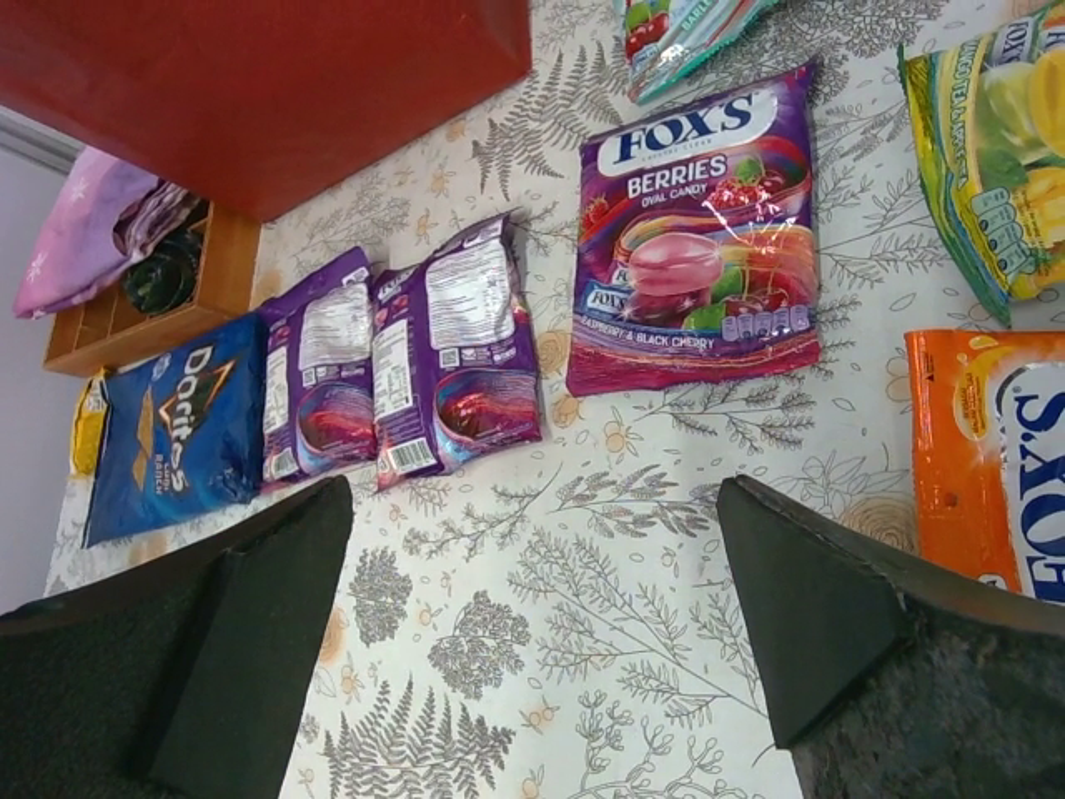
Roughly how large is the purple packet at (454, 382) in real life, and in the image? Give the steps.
Physical size ≈ 14.4 cm
Opposite edges: (448, 241), (459, 464)
Size in the image = √((459 − 448)² + (464 − 241)²) = 223 px
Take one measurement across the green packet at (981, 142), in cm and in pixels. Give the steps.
Physical size ≈ 10.7 cm
Opposite edges: (981, 35), (981, 303)
Size in the image = 303 − 35 = 268 px
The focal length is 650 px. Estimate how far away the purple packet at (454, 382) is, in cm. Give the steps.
Distance = focal length × physical size / size in the image = 650 × 14.4 / 223 = 42.0 cm
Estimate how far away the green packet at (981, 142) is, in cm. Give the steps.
Distance = focal length × physical size / size in the image = 650 × 10.7 / 268 = 26.0 cm
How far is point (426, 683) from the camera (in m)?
0.387
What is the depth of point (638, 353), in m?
0.334
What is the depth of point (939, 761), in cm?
7.0
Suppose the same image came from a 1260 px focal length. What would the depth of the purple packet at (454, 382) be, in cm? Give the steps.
Distance = focal length × physical size / size in the image = 1260 × 14.4 / 223 = 81.4 cm
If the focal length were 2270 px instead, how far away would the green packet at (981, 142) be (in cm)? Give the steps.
Distance = focal length × physical size / size in the image = 2270 × 10.7 / 268 = 90.6 cm
